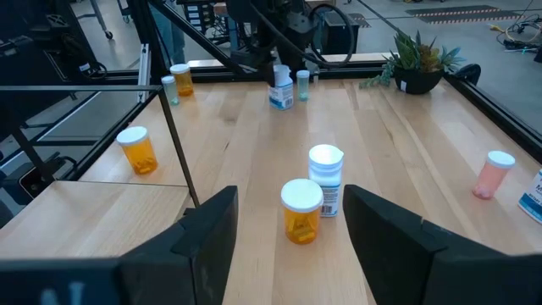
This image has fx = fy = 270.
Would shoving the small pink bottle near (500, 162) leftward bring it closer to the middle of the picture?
Yes.
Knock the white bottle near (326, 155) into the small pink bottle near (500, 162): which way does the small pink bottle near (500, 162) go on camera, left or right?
Right.
